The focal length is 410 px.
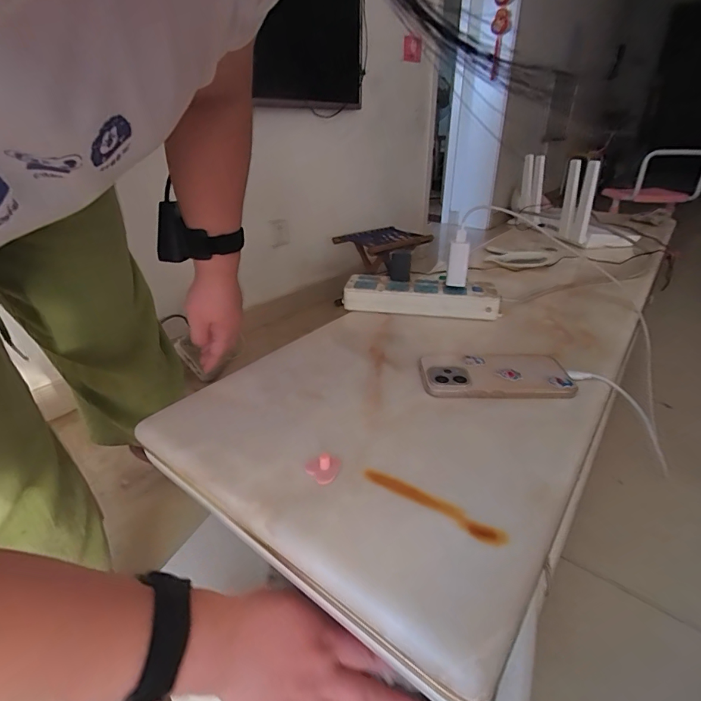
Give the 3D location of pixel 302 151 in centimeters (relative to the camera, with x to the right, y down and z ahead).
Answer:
(-21.2, -87.1, 179.8)

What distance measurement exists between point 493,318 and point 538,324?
2.46 inches

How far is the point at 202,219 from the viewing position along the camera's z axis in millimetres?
446

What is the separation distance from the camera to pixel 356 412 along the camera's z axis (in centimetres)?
41.3

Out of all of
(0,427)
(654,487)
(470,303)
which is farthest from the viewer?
(654,487)

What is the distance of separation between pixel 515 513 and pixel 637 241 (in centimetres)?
89.6

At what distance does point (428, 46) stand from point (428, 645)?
2.279 m

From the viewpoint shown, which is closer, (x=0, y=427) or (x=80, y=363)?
(x=0, y=427)

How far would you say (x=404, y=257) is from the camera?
646 millimetres

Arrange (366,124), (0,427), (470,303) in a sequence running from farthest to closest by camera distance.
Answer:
(366,124) → (470,303) → (0,427)

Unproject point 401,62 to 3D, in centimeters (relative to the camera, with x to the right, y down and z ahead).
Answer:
(22.0, -122.8, 175.3)

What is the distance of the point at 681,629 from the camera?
0.630 meters

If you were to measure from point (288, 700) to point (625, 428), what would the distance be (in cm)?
84.0

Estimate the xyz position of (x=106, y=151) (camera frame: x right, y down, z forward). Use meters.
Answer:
(-0.140, -0.114, 0.235)

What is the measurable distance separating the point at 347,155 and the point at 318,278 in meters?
0.584

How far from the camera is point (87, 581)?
0.250 m

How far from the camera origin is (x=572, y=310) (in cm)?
66.2

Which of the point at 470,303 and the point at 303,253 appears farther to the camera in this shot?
the point at 303,253

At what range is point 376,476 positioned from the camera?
334 millimetres

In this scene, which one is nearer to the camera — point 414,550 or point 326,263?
point 414,550

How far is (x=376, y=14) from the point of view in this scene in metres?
1.626

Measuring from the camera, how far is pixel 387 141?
1.991 meters

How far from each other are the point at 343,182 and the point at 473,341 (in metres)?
1.594
